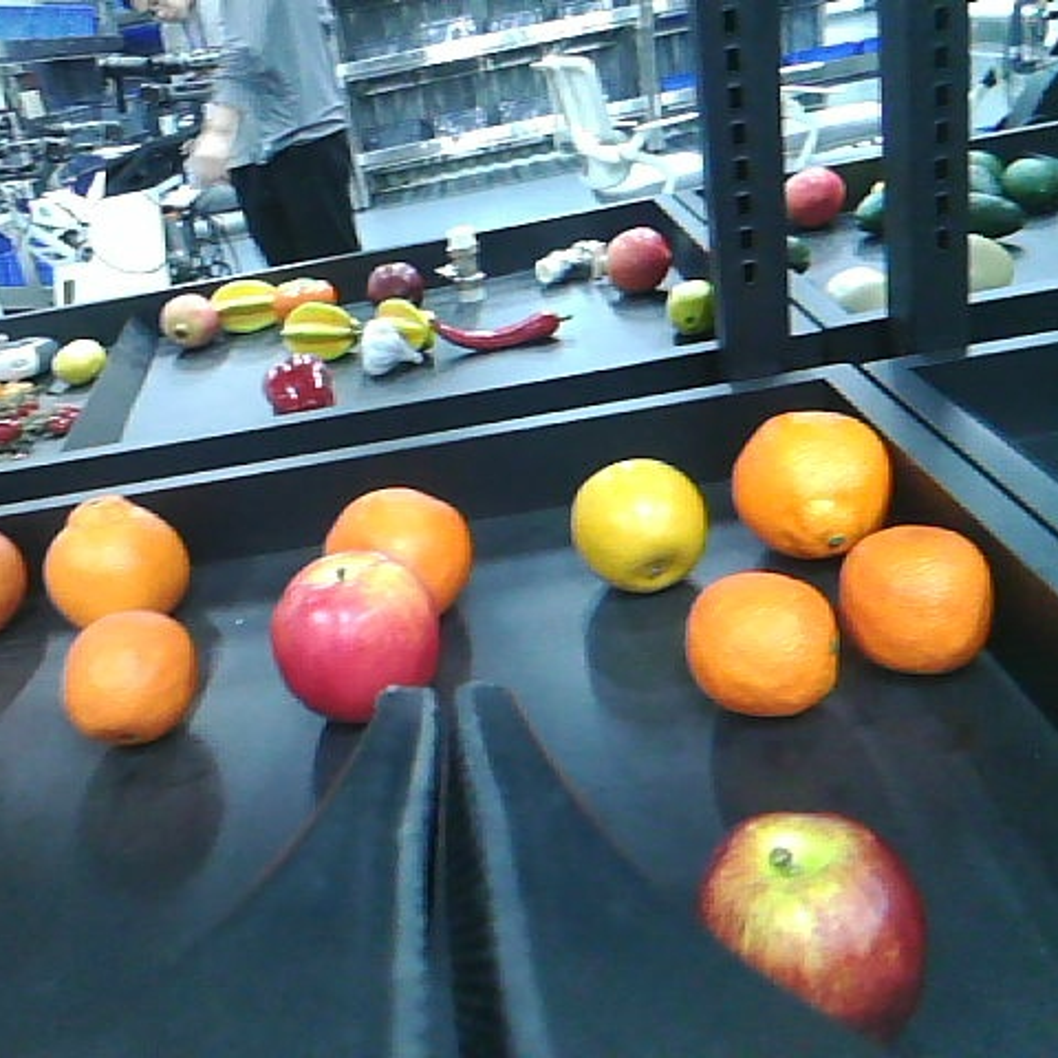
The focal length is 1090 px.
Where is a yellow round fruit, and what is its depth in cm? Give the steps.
Location: (640, 523)
Opposite edges: (571, 525), (706, 525)
Size in pixels = 706 - 571 = 135 px
Real size ≈ 8.2 cm
Depth = focal length * real size / size in pixels = 1090 * 8.2 / 135 = 66.2 cm
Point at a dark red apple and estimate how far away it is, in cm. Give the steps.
Location: (355, 627)
Opposite edges: (283, 675), (424, 588)
Size in pixels = sqrt((424 - 283)^2 + (675 - 588)^2) = 166 px
Real size ≈ 9.0 cm
Depth = focal length * real size / size in pixels = 1090 * 9.0 / 166 = 59.1 cm
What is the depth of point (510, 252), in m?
1.570
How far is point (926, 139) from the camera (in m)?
0.755
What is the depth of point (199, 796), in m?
0.589
